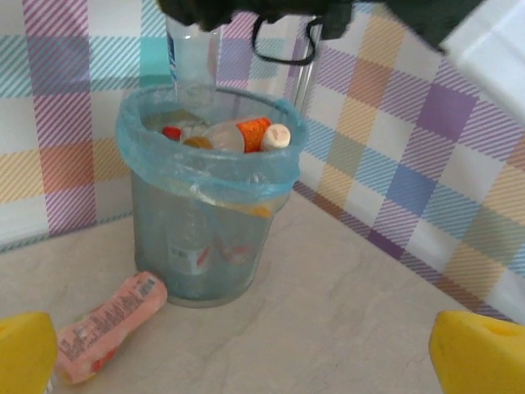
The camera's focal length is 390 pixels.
the cap located at (277, 137) breadth = 1.3 inches
the bin located at (204, 204) depth value = 19.5 inches
